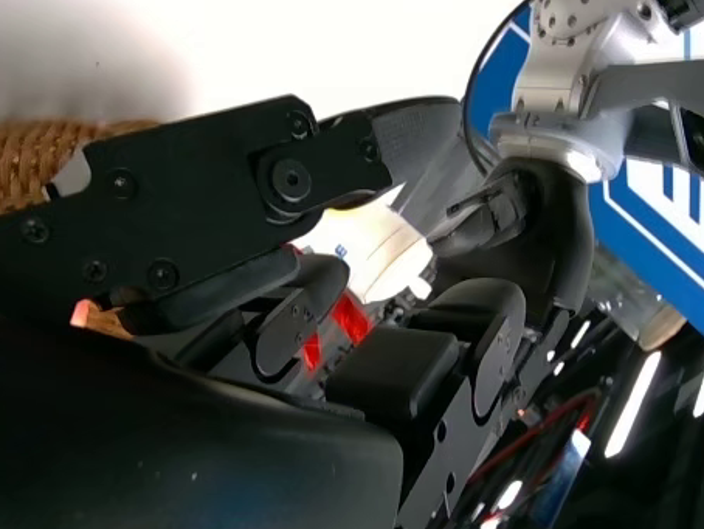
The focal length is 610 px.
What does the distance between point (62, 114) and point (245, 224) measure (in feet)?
0.781

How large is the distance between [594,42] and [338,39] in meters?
0.176

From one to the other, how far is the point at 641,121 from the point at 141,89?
0.266 meters

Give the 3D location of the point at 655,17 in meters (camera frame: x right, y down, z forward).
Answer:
(0.171, -0.140, 0.335)

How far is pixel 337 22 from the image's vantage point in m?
0.415

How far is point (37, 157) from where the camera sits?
258 millimetres

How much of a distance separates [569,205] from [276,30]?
7.78 inches

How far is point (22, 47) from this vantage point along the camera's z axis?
0.806 feet

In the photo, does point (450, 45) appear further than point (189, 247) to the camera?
Yes

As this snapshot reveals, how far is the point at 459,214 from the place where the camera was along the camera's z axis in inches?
12.23

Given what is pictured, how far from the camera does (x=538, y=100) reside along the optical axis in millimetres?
355

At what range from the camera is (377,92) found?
56.3cm

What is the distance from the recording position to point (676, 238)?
1141mm

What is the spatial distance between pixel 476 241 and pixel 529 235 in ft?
0.168

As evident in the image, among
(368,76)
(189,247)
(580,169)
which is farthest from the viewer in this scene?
(368,76)

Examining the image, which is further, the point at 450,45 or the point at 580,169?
the point at 450,45

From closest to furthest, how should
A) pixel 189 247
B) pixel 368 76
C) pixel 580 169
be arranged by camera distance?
pixel 189 247
pixel 580 169
pixel 368 76

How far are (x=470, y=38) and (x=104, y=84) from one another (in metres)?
0.468

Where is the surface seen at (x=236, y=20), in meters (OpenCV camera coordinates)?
(-0.060, -0.128, 0.332)

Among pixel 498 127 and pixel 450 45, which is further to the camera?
pixel 450 45

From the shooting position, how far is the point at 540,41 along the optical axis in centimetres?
36.9

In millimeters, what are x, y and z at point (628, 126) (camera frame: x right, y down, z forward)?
(157, -79, 337)

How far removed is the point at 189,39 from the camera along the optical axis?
31.5 cm
